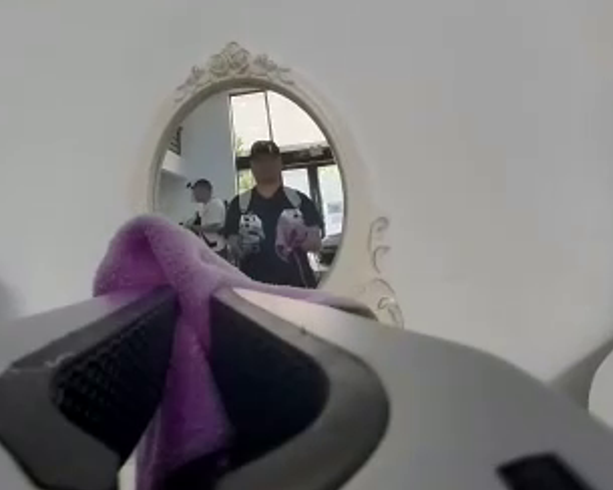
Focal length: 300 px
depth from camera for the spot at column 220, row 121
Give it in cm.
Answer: 66.9 centimetres.
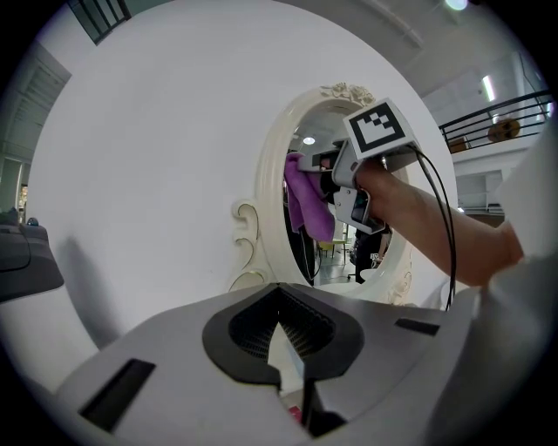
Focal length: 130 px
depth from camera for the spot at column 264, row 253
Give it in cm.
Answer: 23.8 centimetres.
